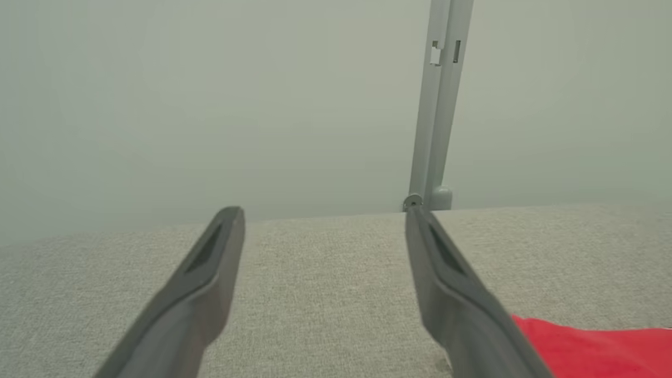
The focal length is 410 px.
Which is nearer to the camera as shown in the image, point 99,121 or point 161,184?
point 99,121

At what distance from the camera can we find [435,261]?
88mm

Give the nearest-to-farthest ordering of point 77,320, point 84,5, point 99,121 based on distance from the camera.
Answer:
point 77,320 → point 84,5 → point 99,121

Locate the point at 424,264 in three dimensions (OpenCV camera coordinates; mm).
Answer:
(20, 17, 91)

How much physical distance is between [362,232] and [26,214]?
0.62 m

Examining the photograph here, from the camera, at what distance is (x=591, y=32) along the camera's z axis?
68.1cm

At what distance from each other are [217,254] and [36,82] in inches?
26.33

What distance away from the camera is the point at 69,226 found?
0.68 m

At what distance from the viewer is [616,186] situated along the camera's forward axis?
0.82 m

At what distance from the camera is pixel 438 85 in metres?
0.68

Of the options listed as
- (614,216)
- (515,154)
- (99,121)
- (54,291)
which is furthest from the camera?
(515,154)

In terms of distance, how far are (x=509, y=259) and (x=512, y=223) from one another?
7.8 cm

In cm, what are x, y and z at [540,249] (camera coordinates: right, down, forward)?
(18.1, 5.4, 36.5)

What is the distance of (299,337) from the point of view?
0.852 ft

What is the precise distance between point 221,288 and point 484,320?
5.1cm

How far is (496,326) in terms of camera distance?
0.07m

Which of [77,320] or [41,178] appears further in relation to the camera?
[41,178]

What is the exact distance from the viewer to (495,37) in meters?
0.67

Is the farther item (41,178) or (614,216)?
(41,178)

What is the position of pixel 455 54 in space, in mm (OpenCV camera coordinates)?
(192, -217, 666)

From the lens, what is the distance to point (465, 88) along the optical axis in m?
0.69

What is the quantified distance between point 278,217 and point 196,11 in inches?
14.07

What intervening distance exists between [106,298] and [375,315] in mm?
201
